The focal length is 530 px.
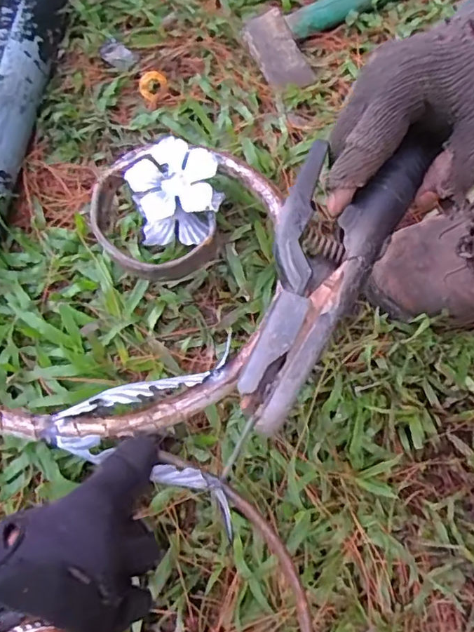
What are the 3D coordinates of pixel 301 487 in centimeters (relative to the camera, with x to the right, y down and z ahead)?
(5.6, 14.6, 45.3)

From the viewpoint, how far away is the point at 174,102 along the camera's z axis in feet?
2.019

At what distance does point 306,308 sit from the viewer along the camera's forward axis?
1.005ft

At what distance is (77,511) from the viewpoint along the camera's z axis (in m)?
0.283

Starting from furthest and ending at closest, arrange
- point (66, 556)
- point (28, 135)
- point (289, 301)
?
point (28, 135)
point (289, 301)
point (66, 556)

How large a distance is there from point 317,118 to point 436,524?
0.441 metres

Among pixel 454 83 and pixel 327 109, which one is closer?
pixel 454 83

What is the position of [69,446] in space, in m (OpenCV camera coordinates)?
(-0.121, 0.095, 0.390)

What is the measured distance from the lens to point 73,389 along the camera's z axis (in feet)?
1.624

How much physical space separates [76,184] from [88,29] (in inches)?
8.28

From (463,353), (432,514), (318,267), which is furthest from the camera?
(463,353)

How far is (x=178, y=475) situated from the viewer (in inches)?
14.99

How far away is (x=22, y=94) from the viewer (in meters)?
0.578

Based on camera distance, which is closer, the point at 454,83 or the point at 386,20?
the point at 454,83

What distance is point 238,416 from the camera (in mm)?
466

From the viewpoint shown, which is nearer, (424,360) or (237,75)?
(424,360)

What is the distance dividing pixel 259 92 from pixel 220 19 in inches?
4.02

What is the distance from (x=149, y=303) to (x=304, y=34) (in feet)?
1.252

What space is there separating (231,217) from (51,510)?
0.347 metres

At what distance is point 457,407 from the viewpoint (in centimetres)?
49.7

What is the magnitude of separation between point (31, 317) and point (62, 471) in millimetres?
143

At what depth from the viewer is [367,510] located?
17.75 inches

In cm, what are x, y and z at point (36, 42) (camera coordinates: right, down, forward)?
(-22.2, -30.2, 60.1)
